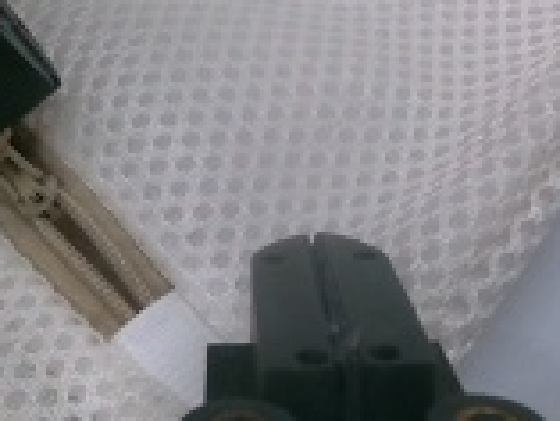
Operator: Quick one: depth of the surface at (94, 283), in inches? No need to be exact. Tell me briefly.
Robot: The distance from the camera to the surface at (94, 283) is 4 in.
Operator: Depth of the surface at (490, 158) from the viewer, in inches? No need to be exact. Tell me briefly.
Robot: The range from the camera to the surface at (490, 158) is 4 in.
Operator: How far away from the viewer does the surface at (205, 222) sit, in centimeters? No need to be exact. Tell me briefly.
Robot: The surface at (205, 222) sits 10 cm from the camera.
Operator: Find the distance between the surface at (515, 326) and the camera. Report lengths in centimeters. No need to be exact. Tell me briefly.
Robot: Relative to the camera, the surface at (515, 326) sits at a depth of 12 cm.
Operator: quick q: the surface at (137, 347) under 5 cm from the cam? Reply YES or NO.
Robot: NO
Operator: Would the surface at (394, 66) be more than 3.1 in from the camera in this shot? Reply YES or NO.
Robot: YES
